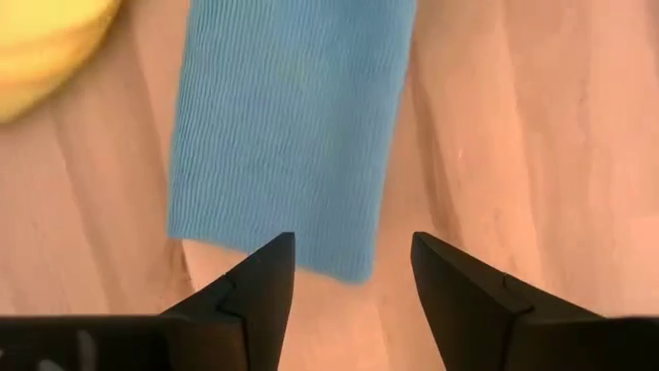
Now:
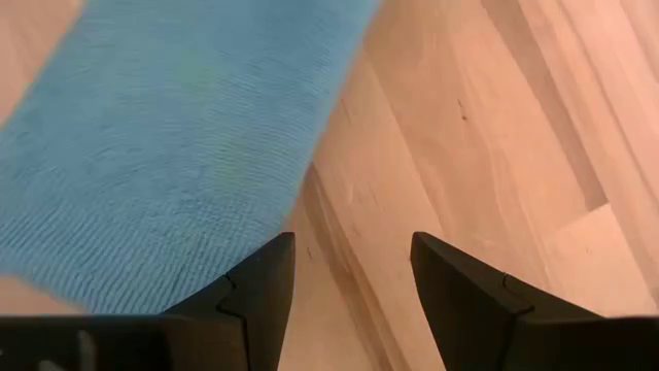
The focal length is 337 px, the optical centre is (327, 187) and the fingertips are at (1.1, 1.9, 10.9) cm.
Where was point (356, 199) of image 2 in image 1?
[464, 159]
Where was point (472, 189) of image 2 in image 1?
[567, 167]
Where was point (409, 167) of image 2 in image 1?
[516, 139]
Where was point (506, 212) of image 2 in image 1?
[593, 194]
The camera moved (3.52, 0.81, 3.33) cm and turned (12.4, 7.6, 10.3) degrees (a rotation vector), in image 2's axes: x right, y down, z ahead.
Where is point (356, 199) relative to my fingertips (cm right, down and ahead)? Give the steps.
Match in image 1: (464, 159)
Lens distortion: small
Corrected for the turn = (464, 159) rotated by (-12.4, -7.6, -10.3) degrees = (414, 212)
Disparity in x = 414 - 356 = 58 px
Pixels from centre = 414 - 327 = 87 px
Depth = (focal length · move right - pixels from centre · move ahead) / disparity = (337 · 3.52 - 87 · 3.33) / 58 = (1186.24 - 289.71) / 58 = 896.53 / 58 = 15.5 cm
Right of the camera = (x - centre x) · depth / focal length = (356 - 327) · 15.5 / 337 = 1.3 cm
Down from the camera = (y - centre y) · depth / focal length = (199 - 187) · 15.5 / 337 = 0.6 cm
Offset = (right, down, depth) - fingertips = (1.3, 0.6, 15.5) - (1.1, 1.9, 10.9) = (0.2, -1.3, 4.6) cm
Is that point where the fingertips would close? no
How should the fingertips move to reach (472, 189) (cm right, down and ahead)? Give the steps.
Match in image 1: (567, 167)
Lens distortion: small, but there's too little parallax to triangulate reliably
Depth ≈ 16.6 cm
Right of the camera = (x - centre x) · depth / focal length = (472 - 327) · 16.6 / 337 = 7.1 cm
Down from the camera = (y - centre y) · depth / focal length = (189 - 187) · 16.6 / 337 = 0.1 cm
Offset = (right, down, depth) - fingertips = (7.1, 0.1, 16.6) - (1.1, 1.9, 10.9) = (6.0, -1.8, 5.7) cm
Is that point where the fingertips would close? no
